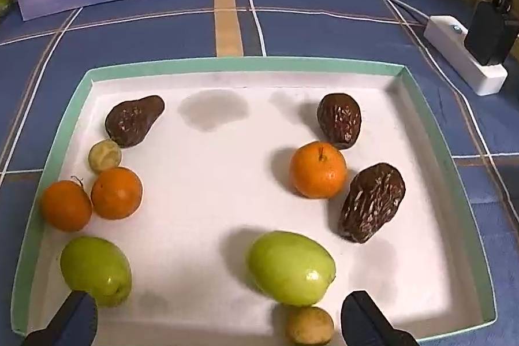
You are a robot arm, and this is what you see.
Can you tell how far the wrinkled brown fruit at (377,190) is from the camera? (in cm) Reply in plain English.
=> Estimated at 21 cm.
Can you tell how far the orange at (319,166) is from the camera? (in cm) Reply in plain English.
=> Estimated at 22 cm.
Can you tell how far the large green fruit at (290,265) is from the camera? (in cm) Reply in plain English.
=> Estimated at 18 cm.
